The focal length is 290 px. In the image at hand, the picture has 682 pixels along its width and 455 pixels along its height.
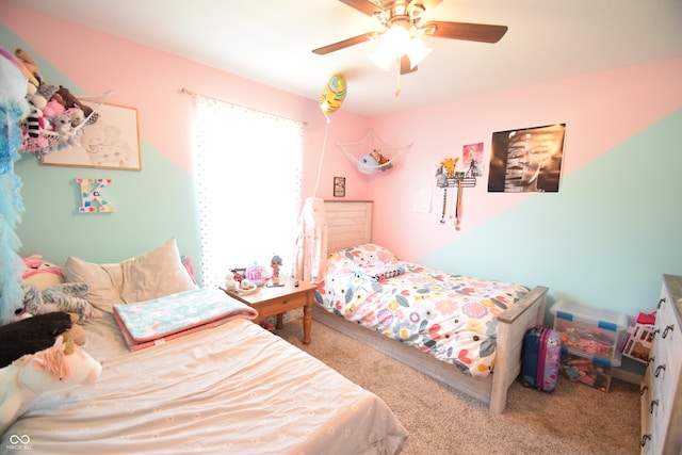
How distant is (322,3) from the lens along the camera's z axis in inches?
64.5

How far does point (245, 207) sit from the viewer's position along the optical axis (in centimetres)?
284

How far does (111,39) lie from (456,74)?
8.91 feet

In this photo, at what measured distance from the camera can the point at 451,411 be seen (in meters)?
1.99

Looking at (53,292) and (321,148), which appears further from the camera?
(321,148)

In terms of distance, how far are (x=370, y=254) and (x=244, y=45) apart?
2498 mm

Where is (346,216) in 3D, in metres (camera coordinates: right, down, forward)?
(0.08, -0.14, 3.79)

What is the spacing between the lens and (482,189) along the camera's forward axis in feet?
10.2

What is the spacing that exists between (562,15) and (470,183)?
66.8 inches

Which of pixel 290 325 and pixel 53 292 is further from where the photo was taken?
pixel 290 325

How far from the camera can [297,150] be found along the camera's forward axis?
3.19m

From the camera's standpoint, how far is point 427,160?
11.5ft

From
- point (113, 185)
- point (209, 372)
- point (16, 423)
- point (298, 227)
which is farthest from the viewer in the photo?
point (298, 227)

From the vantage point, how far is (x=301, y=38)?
2.03 m

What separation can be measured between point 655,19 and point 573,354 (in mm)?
2414

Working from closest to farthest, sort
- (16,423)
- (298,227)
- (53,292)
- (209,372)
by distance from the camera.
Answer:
(16,423) → (209,372) → (53,292) → (298,227)

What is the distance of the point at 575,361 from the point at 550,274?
0.76 m

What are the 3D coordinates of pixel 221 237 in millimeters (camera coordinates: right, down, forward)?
(-1142, 91, 2719)

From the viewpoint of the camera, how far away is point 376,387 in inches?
87.4

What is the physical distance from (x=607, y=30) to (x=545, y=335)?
6.96 feet

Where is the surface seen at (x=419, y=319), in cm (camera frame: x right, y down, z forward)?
(64, 75, 234)

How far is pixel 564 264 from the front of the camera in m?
2.67

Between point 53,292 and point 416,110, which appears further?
point 416,110
